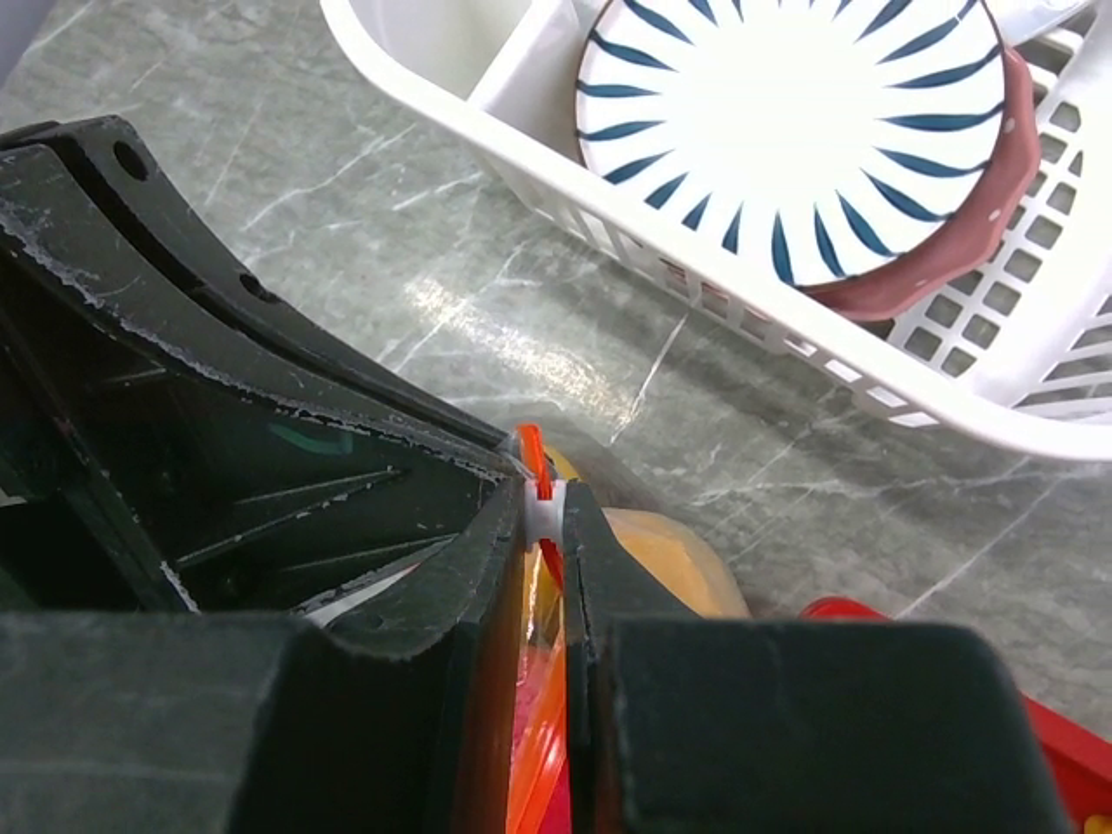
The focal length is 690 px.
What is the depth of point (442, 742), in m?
0.058
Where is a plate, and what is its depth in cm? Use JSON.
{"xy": [812, 134], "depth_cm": 33.3}
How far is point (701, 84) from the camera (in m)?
0.345
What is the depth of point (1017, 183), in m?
0.307
